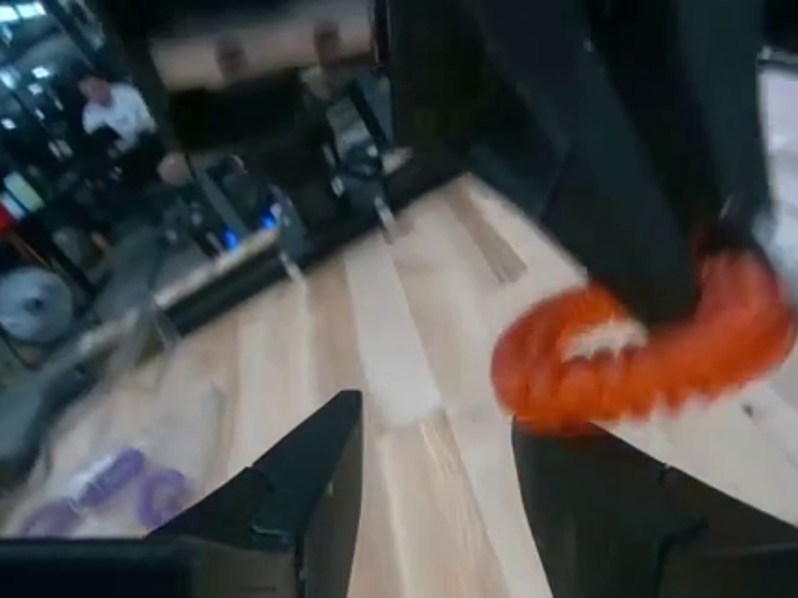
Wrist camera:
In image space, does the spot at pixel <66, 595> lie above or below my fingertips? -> below
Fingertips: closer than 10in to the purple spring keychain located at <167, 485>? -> no
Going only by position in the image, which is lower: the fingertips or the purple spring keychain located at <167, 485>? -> the purple spring keychain located at <167, 485>
